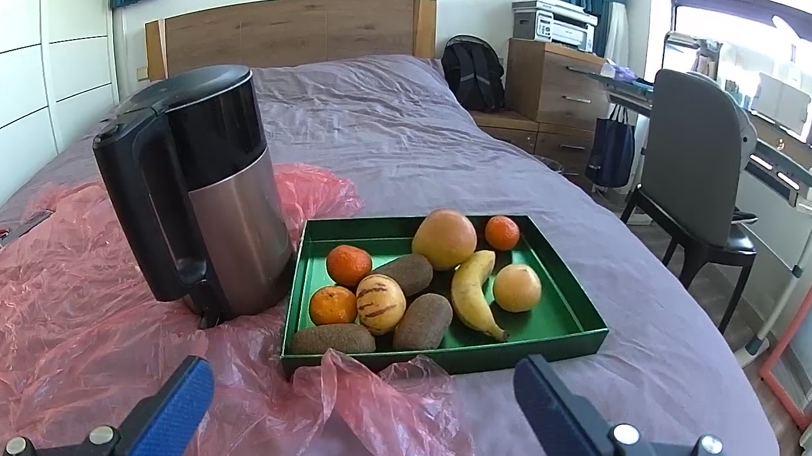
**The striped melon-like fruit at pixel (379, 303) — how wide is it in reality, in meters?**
Approx. 0.045 m.

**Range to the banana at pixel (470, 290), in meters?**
Approx. 0.339 m.

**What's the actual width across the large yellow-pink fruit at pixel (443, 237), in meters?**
Approx. 0.064 m.

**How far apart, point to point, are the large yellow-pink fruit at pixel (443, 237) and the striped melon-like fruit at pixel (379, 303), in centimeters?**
Approx. 11.7 cm.

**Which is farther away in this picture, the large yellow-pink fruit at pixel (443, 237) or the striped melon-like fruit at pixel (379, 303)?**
The large yellow-pink fruit.

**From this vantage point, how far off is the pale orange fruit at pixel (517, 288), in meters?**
Approx. 0.336 m.

